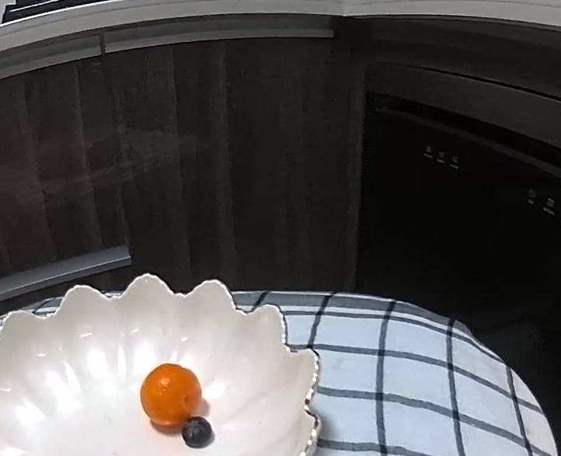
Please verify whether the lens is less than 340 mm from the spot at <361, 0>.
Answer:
no
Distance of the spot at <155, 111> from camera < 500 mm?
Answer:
no
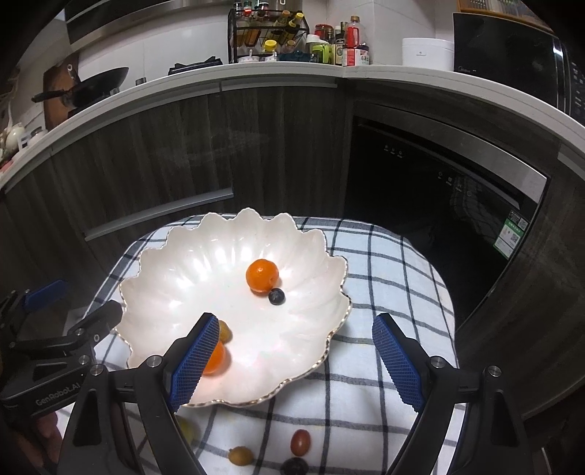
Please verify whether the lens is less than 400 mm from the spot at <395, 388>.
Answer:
yes
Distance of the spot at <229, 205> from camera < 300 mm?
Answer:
no
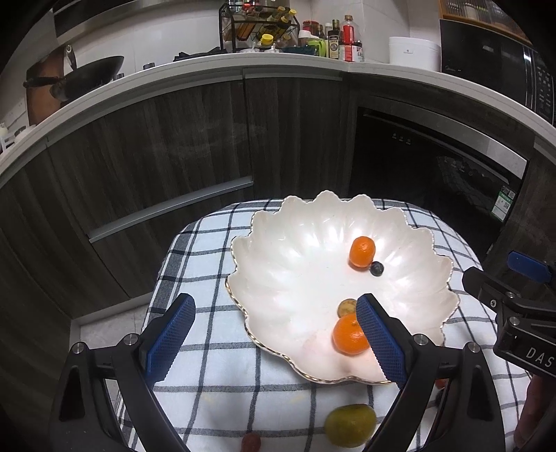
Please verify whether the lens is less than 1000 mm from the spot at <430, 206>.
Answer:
yes
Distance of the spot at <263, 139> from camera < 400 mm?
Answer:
no
